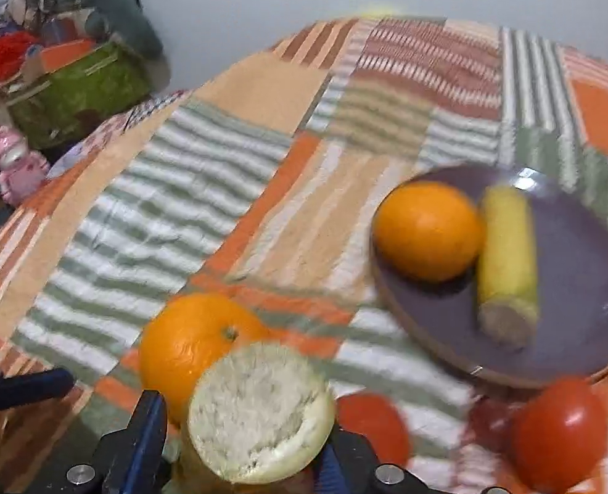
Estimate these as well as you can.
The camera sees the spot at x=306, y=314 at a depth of 21 cm.
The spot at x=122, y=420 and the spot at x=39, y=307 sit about 14 cm from each other.
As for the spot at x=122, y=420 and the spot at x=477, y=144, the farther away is the spot at x=477, y=144.
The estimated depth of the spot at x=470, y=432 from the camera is 15 cm.
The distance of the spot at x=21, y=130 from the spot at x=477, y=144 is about 160 cm.
